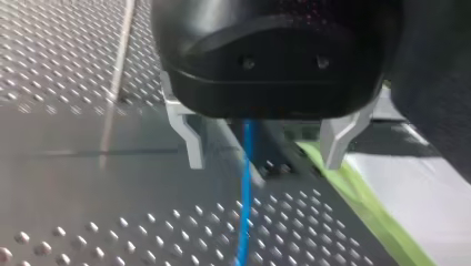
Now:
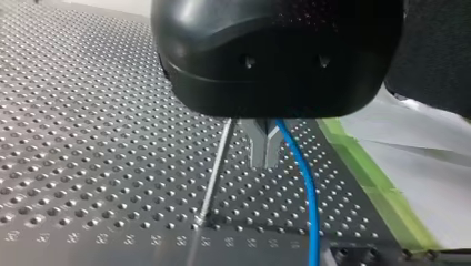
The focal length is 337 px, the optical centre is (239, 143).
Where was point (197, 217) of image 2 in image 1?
[110, 94]
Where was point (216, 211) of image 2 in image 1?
[125, 91]
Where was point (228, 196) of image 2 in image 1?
[134, 80]
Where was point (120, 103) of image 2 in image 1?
out of view
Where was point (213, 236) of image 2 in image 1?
[127, 108]
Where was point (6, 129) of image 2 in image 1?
out of view
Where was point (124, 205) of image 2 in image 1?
[37, 85]
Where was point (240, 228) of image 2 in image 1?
[149, 104]
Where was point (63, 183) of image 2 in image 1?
out of view
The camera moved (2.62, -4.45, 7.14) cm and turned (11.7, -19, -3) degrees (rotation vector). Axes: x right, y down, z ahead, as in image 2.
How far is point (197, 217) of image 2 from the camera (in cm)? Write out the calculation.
In image 1: (110, 94)
Lens distortion: small
With the camera's turn undone = (110, 94) rotated by (-11.7, 19, 3) degrees = (229, 161)
Shift in y = 161 - 217 = -56 px
Pixels from centre = 161 - 143 = 18 px
Depth = (focal length · move down - pixels from centre · move ahead) / shift = (337 · (-4.45) - 18 · 7.14) / (-56) = (-1499.65 - 128.52) / (-56) = -1628.17 / (-56) = 29.1 cm
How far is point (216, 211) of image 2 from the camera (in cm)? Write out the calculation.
In image 1: (125, 91)
Lens distortion: small
With the camera's turn undone = (125, 91) rotated by (-11.7, 19, 3) degrees = (243, 159)
Shift in y = 159 - 211 = -52 px
Pixels from centre = 159 - 143 = 16 px
Depth = (focal length · move down - pixels from centre · move ahead) / shift = (337 · (-4.45) - 16 · 7.14) / (-52) = (-1499.65 - 114.24) / (-52) = -1613.89 / (-52) = 31.0 cm
